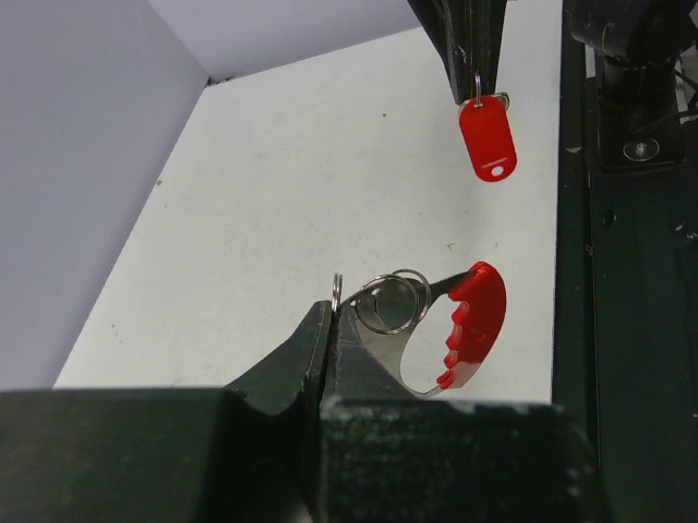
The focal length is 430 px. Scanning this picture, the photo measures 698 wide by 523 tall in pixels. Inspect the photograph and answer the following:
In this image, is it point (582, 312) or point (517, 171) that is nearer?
point (582, 312)

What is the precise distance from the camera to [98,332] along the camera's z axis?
2.243 ft

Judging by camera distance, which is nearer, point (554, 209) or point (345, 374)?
point (345, 374)

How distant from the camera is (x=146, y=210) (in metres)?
0.799

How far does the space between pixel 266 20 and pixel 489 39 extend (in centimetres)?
75.8

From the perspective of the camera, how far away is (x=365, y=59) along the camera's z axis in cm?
72.0

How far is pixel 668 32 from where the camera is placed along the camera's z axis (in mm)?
362

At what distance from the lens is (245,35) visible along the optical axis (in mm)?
859

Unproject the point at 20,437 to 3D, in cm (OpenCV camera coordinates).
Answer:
(-2.4, 1.3, 3.2)

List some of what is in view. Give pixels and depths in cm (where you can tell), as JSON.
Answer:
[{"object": "red tag", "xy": [486, 138], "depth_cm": 21.3}, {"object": "keyring", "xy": [457, 327]}]

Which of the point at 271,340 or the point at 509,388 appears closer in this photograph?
the point at 509,388

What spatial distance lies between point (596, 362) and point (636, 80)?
0.917 ft

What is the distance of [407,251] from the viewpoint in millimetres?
496

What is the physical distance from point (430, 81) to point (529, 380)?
0.447 metres

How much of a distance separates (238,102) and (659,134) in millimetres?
698

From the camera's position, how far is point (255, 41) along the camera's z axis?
0.867m

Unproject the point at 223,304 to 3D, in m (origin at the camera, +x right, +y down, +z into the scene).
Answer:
(-0.169, 0.052, 0.587)

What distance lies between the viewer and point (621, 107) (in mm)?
446
